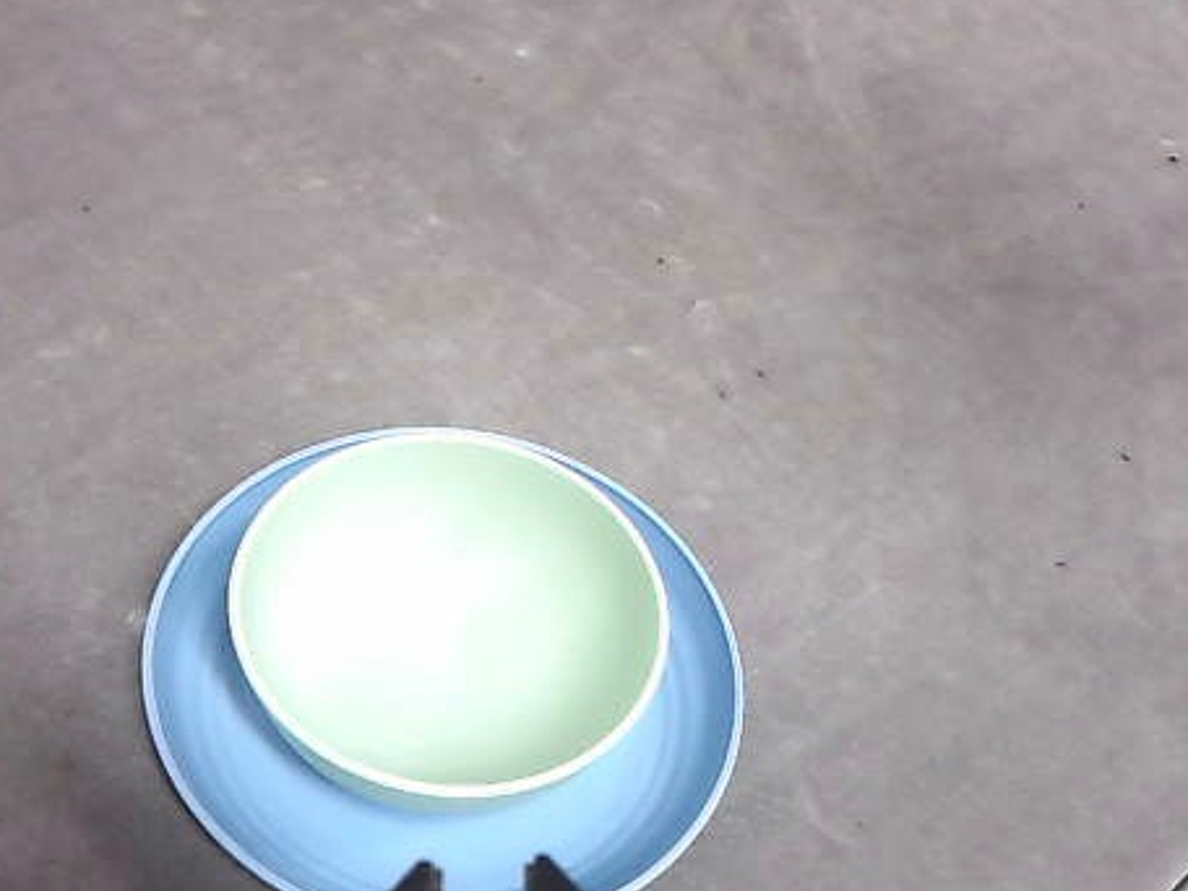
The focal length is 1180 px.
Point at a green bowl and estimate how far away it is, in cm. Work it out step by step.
Location: (452, 610)
Edges: (239, 659), (658, 575)
Span in pixels = sqrt((658 - 239)^2 + (659 - 575)^2) = 427 px
Actual span ≈ 14.2 cm
Depth = focal length * actual span / span in pixels = 1180 * 14.2 / 427 = 39.2 cm
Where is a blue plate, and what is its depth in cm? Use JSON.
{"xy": [618, 819], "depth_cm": 38.9}
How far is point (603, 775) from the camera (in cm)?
39.9
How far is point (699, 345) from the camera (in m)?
0.54
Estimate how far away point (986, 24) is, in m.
0.74
